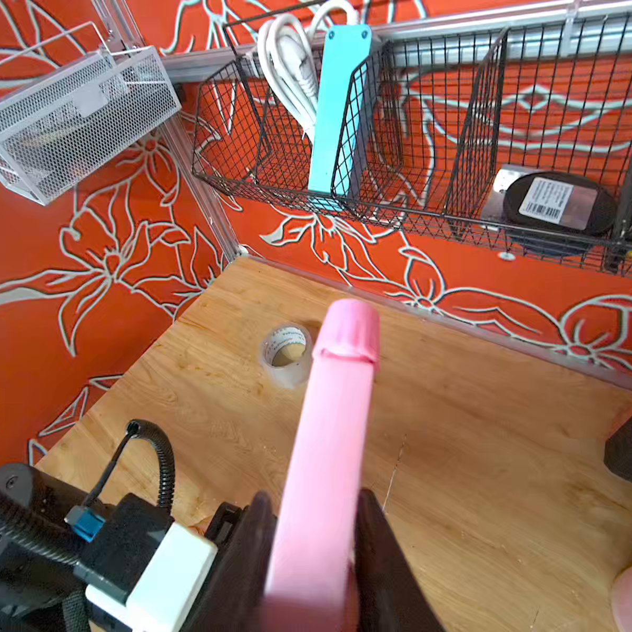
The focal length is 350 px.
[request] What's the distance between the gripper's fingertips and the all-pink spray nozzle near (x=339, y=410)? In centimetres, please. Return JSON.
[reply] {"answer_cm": 3.1}
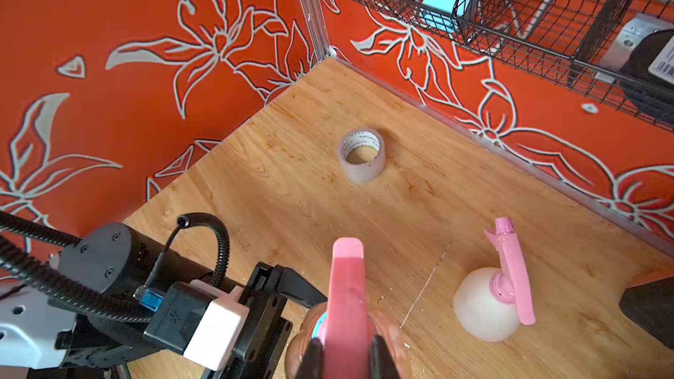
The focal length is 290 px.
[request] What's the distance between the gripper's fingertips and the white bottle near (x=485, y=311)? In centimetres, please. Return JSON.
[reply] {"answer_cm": 30.1}
